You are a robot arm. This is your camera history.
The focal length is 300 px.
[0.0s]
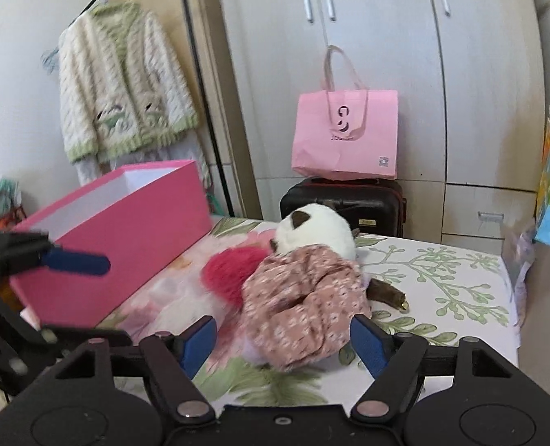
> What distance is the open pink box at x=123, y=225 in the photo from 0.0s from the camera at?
31.7 centimetres
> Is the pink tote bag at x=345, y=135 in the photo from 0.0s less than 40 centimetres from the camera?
no
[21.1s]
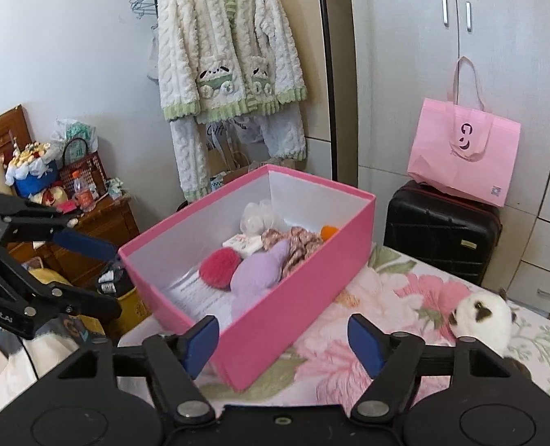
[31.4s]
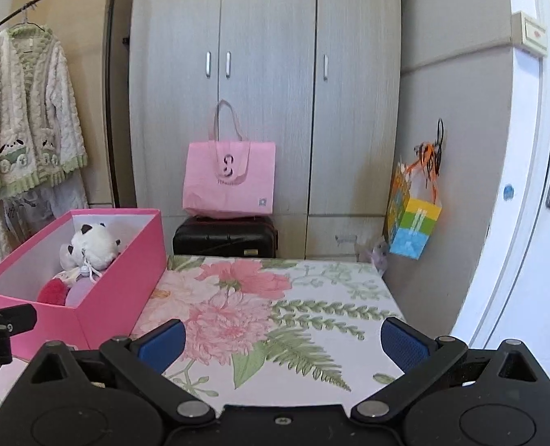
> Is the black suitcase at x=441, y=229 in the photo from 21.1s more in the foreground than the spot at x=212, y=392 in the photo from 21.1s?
no
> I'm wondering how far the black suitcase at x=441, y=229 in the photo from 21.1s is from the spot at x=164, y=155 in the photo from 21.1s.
141.0 centimetres
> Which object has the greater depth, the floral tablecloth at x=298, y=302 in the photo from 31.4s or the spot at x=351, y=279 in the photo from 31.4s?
the spot at x=351, y=279 in the photo from 31.4s
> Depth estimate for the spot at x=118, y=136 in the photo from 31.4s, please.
123.3 centimetres
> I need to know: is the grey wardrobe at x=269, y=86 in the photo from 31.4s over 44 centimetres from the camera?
yes
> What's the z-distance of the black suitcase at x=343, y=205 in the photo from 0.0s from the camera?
82.9 centimetres
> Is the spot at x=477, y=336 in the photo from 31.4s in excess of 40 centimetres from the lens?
yes
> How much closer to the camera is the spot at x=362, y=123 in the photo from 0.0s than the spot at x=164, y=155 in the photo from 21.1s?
78.6 centimetres
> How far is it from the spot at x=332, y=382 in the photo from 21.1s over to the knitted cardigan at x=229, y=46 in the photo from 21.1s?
102.8 centimetres
